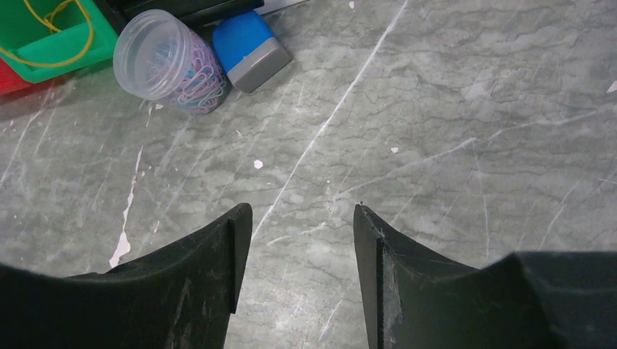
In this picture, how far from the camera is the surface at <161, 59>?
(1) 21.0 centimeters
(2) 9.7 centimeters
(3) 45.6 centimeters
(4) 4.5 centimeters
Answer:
1
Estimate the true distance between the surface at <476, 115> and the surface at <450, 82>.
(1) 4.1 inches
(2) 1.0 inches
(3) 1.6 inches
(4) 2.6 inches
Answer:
2
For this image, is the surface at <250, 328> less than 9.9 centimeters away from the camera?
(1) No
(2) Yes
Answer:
1
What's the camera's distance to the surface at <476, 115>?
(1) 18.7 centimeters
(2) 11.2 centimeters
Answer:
1
